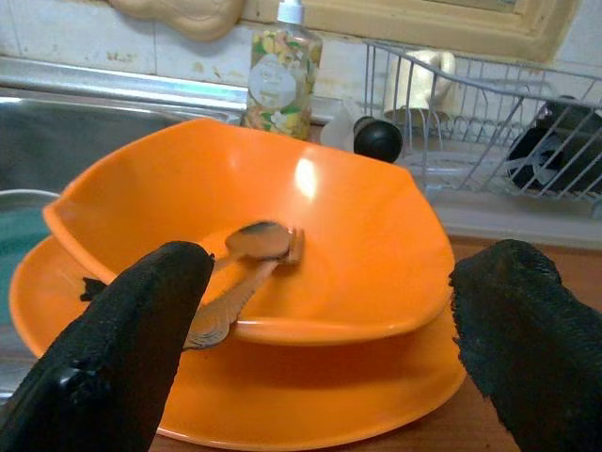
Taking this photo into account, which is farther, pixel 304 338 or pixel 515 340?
pixel 304 338

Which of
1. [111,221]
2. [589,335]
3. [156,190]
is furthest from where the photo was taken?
[156,190]

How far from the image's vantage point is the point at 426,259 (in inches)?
7.46

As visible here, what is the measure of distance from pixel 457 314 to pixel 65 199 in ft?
0.530

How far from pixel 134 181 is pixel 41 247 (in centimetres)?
5.9

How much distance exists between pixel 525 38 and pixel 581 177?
0.990ft

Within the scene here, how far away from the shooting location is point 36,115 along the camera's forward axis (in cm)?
48.4

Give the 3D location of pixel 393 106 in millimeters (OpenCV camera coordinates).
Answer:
(114, -139, 461)

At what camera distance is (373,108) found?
55.4cm

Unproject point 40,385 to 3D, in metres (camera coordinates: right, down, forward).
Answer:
(-0.037, 0.023, 0.053)

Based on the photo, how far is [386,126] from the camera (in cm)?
35.5

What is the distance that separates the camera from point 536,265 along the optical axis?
0.262ft

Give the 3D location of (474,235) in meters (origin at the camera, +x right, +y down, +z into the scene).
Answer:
(0.152, 0.013, 0.328)

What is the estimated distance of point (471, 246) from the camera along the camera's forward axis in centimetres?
31.5

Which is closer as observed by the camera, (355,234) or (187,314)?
(187,314)

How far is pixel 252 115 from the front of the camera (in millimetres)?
469

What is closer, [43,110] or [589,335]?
[589,335]

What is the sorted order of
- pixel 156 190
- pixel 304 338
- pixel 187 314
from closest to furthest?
pixel 187 314 < pixel 304 338 < pixel 156 190

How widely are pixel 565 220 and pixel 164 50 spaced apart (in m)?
0.542

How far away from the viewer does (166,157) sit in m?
0.243

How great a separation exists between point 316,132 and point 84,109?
303 mm

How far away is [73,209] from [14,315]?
53mm

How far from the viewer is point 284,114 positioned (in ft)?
1.473
